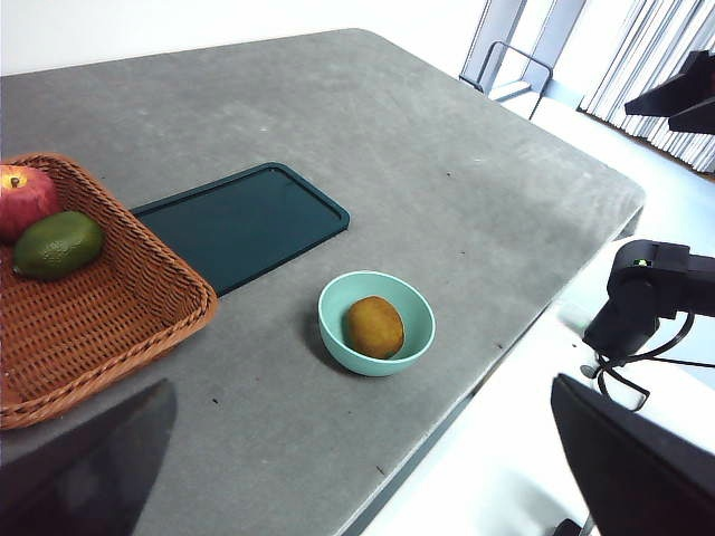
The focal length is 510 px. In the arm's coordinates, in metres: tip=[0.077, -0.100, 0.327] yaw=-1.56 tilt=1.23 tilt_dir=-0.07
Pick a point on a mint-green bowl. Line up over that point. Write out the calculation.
Mint-green bowl: pixel (351, 287)
Where the gripper would land: below the image
Offset right in the image: about 0.041 m
Offset up in the image: about 0.328 m
Image right, in the arm's axes = (cos(yaw), sin(yaw)) = (cos(-1.56), sin(-1.56)) = (0.011, -1.000)
Image up, in the arm's axes = (-sin(yaw), cos(yaw)) = (1.000, 0.011)
Move = offset right * image right + offset up * image up = 0.041 * (0.011, -1.000) + 0.328 * (1.000, 0.011) = (0.328, -0.037) m
Target = tip + move = (0.077, -0.100) + (0.328, -0.037) = (0.405, -0.137) m
Distance to move = sqrt(0.328^2 + (-0.037)^2) = 0.330 m
Lined up to begin with (within 0.02 m)? 0.330 >= 0.02, so no
